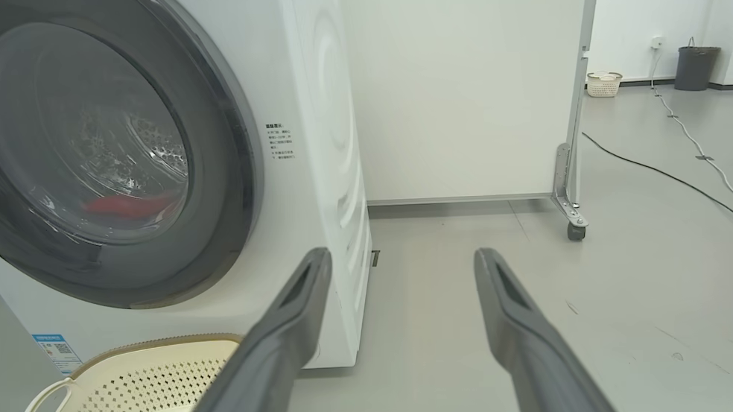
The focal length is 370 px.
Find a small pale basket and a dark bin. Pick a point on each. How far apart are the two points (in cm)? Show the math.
Small pale basket: pixel (605, 85), depth ≈ 275.5 cm
Dark bin: pixel (696, 68), depth ≈ 256.3 cm
Difference in the image plane ≈ 58.6 cm
Depth difference = 275.5 − 256.3 = 19.2 cm
Straight-line distance = √(difference in the image plane² + depth difference²) = √(58.6² + 19.2²) = 61.7 cm
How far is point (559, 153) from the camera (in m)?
1.096
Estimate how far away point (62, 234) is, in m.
0.541
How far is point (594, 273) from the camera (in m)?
0.936
